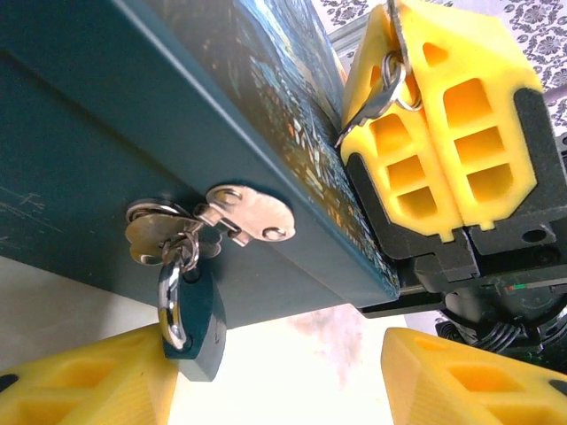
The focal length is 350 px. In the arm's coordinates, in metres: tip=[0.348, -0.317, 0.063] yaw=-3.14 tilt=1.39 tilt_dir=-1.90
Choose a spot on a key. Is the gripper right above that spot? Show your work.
Key: at (382, 99)
Spot straight below the gripper: (229, 353)
Offset right in the image ≈ -0.030 m (measured parallel to the ground, though from here the point appears right of the landing spot)
Offset up in the image ≈ 0.041 m
Image right, in the arm's axes = (cos(yaw), sin(yaw)) = (cos(-3.14), sin(-3.14)) = (-1.000, -0.002)
Image up, in the arm's axes = (-sin(yaw), cos(yaw)) = (0.002, -1.000)
Move = offset right × image right + offset up × image up = -0.030 × (-1.000, -0.002) + 0.041 × (0.002, -1.000) = (0.030, -0.041) m
Goal = tip + move = (0.348, -0.317) + (0.030, -0.041) = (0.378, -0.358) m
Length of the move = √(0.030² + (-0.041)²) = 0.051 m
Lined up (within 0.02 m)? 0.051 ≥ 0.02, so no
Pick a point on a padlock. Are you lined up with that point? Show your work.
Padlock: at (194, 323)
Spot straight below the gripper: (229, 353)
Offset right in the image ≈ -0.021 m
Offset up in the image ≈ -0.001 m
Image right, in the arm's axes = (cos(yaw), sin(yaw)) = (cos(-3.14), sin(-3.14)) = (-1.000, -0.002)
Image up, in the arm's axes = (-sin(yaw), cos(yaw)) = (0.002, -1.000)
Move = offset right × image right + offset up × image up = -0.021 × (-1.000, -0.002) + (-0.001) × (0.002, -1.000) = (0.021, 0.001) m
Goal = tip + move = (0.348, -0.317) + (0.021, 0.001) = (0.369, -0.316) m
Length of the move = √(0.021² + 0.001²) = 0.021 m
Lined up (within 0.02 m)? 0.021 ≥ 0.02, so no
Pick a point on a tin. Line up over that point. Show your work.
Tin: at (107, 115)
Spot straight below the gripper: (229, 353)
Offset right in the image ≈ -0.070 m
Offset up in the image ≈ 0.004 m
Image right, in the arm's axes = (cos(yaw), sin(yaw)) = (cos(-3.14), sin(-3.14)) = (-1.000, -0.002)
Image up, in the arm's axes = (-sin(yaw), cos(yaw)) = (0.002, -1.000)
Move = offset right × image right + offset up × image up = -0.070 × (-1.000, -0.002) + 0.004 × (0.002, -1.000) = (0.070, -0.004) m
Goal = tip + move = (0.348, -0.317) + (0.070, -0.004) = (0.418, -0.321) m
Length of the move = √(0.070² + (-0.004)²) = 0.070 m
Lined up before the move (within 0.02 m)? 0.070 ≥ 0.02, so no
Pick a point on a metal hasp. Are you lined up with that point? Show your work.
Metal hasp: at (244, 212)
Spot straight below the gripper: (229, 353)
Offset right in the image ≈ -0.041 m (measured parallel to the ground, though from here the point appears right of the landing spot)
Offset up in the image ≈ 0.007 m
Image right, in the arm's axes = (cos(yaw), sin(yaw)) = (cos(-3.14), sin(-3.14)) = (-1.000, -0.002)
Image up, in the arm's axes = (-sin(yaw), cos(yaw)) = (0.002, -1.000)
Move = offset right × image right + offset up × image up = -0.041 × (-1.000, -0.002) + 0.007 × (0.002, -1.000) = (0.041, -0.007) m
Goal = tip + move = (0.348, -0.317) + (0.041, -0.007) = (0.389, -0.324) m
Length of the move = √(0.041² + (-0.007)²) = 0.042 m
Lined up (within 0.02 m)? 0.042 ≥ 0.02, so no
